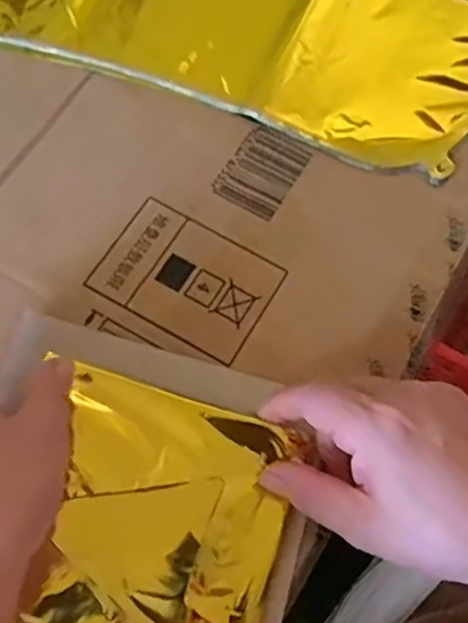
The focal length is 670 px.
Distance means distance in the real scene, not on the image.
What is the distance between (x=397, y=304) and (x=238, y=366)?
0.094 meters

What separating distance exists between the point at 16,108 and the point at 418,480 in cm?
31.1

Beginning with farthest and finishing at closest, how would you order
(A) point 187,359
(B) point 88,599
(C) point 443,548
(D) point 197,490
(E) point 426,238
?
(E) point 426,238
(A) point 187,359
(D) point 197,490
(B) point 88,599
(C) point 443,548

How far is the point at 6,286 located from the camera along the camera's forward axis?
35.4cm

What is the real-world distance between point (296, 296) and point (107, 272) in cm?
10.2

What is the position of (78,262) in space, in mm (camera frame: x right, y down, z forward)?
(-83, -25, 365)

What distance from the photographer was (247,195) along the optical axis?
389 mm

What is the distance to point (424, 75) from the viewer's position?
42.0 centimetres

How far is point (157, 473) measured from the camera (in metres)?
0.308

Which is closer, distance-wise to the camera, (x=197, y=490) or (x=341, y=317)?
(x=197, y=490)

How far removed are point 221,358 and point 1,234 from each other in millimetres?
136

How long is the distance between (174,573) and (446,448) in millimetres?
133

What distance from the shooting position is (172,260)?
370mm

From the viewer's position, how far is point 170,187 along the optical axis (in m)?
0.386

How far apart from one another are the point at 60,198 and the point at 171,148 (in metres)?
0.070

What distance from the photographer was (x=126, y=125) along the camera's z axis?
401mm

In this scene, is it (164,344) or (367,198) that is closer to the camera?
(164,344)

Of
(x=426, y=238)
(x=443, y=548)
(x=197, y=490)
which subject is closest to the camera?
(x=443, y=548)

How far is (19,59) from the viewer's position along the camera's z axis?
42.5 cm

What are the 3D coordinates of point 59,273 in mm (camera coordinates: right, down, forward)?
(-92, -19, 361)

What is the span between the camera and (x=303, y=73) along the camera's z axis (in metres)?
0.429

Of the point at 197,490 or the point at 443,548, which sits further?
the point at 197,490

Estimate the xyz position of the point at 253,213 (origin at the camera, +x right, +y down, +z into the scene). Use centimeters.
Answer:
(1.1, -5.4, 38.3)
